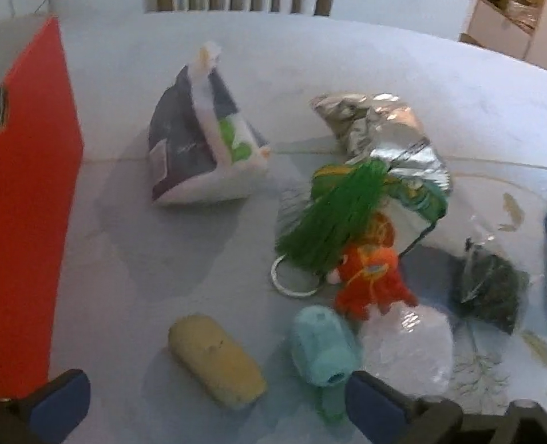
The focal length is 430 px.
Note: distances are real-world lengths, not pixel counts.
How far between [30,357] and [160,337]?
67 mm

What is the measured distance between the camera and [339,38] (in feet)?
1.570

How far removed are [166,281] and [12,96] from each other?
0.417 ft

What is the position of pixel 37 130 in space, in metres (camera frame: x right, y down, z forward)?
(-0.119, -0.051, 0.193)

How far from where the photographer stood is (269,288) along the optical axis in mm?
233

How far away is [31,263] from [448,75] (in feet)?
1.554

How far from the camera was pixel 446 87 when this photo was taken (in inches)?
17.30

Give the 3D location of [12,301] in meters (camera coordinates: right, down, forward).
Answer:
(-0.106, 0.030, 0.148)

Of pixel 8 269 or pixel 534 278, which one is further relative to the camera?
pixel 534 278

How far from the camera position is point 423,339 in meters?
0.189

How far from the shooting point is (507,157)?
1.198 feet

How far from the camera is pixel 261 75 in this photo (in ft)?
1.283

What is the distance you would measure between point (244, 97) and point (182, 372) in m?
0.248

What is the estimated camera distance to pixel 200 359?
186 millimetres

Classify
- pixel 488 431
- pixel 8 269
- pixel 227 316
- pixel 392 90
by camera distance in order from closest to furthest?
pixel 488 431 → pixel 8 269 → pixel 227 316 → pixel 392 90

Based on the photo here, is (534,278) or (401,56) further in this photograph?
(401,56)

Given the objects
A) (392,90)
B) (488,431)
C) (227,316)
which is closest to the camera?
(488,431)

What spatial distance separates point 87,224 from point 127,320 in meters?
0.074

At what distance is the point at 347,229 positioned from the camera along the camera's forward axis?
226 mm

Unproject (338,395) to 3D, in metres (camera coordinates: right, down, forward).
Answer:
(0.032, 0.081, 0.190)

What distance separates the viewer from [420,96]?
41.0 cm

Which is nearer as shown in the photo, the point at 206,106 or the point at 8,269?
the point at 8,269

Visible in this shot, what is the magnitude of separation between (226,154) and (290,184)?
67 millimetres
